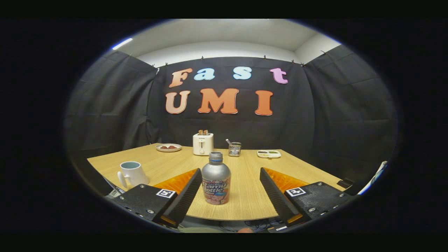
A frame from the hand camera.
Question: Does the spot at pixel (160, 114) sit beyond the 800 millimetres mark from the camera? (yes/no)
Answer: Yes.

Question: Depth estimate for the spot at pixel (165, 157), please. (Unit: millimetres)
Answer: 629 millimetres.

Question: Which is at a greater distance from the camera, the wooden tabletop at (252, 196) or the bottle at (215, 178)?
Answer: The wooden tabletop.

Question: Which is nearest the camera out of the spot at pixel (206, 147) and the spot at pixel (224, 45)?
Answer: The spot at pixel (206, 147).

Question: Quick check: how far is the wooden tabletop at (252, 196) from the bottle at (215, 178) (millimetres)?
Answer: 170 millimetres.

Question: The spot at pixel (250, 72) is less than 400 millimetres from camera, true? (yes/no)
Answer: No.

